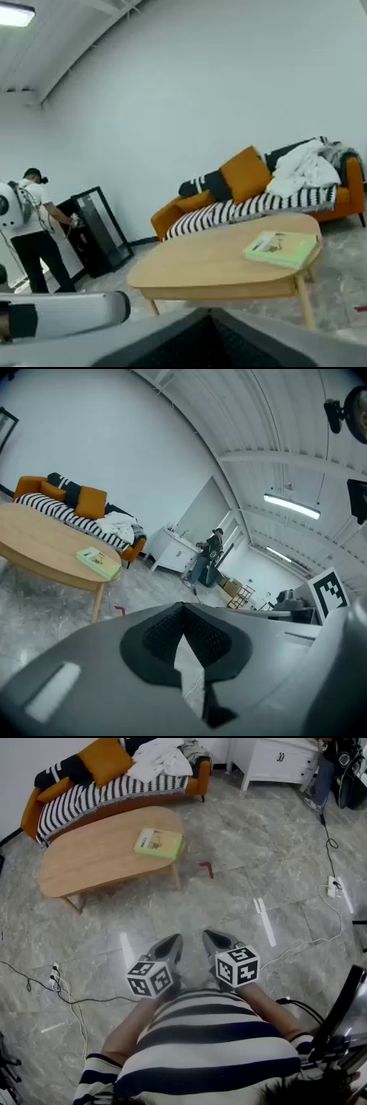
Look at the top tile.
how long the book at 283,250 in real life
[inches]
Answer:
10
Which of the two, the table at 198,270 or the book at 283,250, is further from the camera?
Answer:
table
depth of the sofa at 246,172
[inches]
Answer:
67
